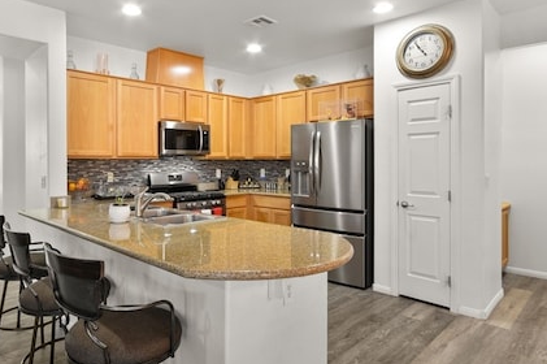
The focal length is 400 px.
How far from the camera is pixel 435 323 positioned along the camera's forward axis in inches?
140

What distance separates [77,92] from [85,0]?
106 cm

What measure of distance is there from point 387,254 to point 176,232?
259 centimetres

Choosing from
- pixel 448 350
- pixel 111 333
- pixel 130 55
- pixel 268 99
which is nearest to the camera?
pixel 111 333

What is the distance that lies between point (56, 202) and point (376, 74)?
10.9 feet

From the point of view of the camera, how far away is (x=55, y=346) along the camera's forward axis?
9.07 feet

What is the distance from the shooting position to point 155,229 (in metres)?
2.39

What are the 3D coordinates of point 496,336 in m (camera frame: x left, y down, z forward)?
(-1.67, 1.16, 3.34)

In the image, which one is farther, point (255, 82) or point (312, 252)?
point (255, 82)

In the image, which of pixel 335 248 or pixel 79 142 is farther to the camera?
pixel 79 142

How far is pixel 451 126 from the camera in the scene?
3.70 m

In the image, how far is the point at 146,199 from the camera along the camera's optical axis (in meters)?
2.78

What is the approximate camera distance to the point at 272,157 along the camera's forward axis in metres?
5.76

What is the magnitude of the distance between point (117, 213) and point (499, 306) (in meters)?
3.50

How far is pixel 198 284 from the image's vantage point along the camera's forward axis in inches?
72.3

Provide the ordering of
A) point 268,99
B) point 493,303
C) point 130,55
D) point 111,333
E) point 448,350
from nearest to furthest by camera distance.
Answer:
point 111,333
point 448,350
point 493,303
point 130,55
point 268,99

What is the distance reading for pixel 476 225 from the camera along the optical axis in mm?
3657

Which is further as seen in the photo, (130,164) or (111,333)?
(130,164)

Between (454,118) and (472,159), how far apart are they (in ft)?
1.24

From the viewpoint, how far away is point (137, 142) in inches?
178

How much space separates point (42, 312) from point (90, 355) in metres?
0.81

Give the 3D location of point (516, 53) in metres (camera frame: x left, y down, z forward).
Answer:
(-2.77, -1.49, 4.90)

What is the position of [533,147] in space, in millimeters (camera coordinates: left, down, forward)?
(-2912, -411, 4918)
